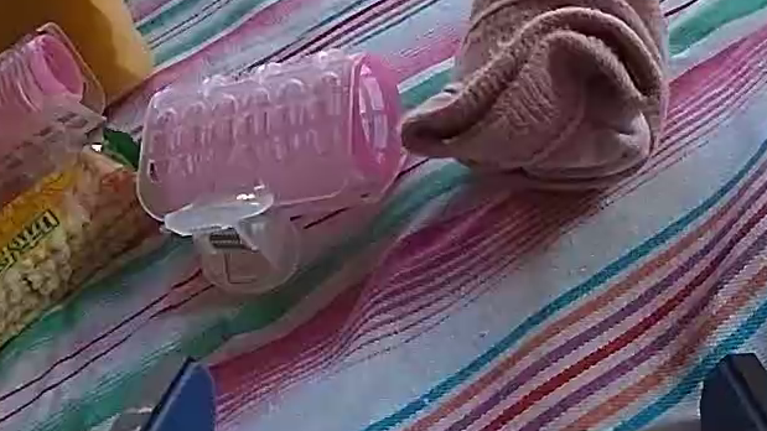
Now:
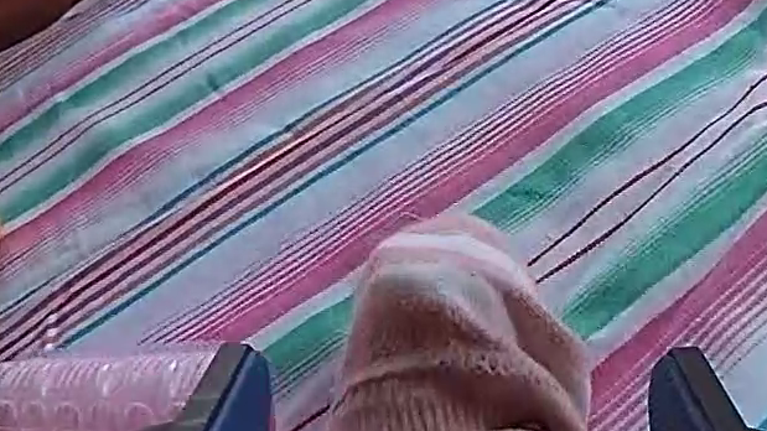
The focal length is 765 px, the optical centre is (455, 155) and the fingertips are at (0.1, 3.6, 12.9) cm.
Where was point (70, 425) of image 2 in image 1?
[226, 113]
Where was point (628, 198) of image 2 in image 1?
out of view
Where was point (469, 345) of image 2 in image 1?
out of view
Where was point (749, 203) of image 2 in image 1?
out of view
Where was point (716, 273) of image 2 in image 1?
out of view
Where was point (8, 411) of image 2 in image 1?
[168, 117]
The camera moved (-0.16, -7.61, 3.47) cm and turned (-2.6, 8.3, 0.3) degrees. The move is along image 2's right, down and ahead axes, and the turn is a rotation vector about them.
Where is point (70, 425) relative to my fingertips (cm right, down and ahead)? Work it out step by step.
In image 1: (226, 113)
Lens distortion: too large to triangulate
Estimated depth ≈ 14.2 cm
Right of the camera ≈ -8.3 cm
Down from the camera ≈ 5.8 cm
Offset = (right, down, depth) - fingertips = (-8.3, 5.8, 14.2) - (0.1, 3.6, 12.9) = (-8.4, 2.2, 1.3) cm
Between the fingers? no
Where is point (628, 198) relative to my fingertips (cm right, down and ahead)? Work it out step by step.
In image 1: out of view, so can't triangulate
Estimated depth ≈ 19.7 cm
Right of the camera = (x - centre x) × depth / focal length = (628 - 455) × 19.7 / 765 = 4.5 cm
Down from the camera = (y - centre y) × depth / focal length = (198 - 155) × 19.7 / 765 = 1.1 cm
Offset = (right, down, depth) - fingertips = (4.5, 1.1, 19.7) - (0.1, 3.6, 12.9) = (4.4, -2.5, 6.8) cm
Between the fingers? no
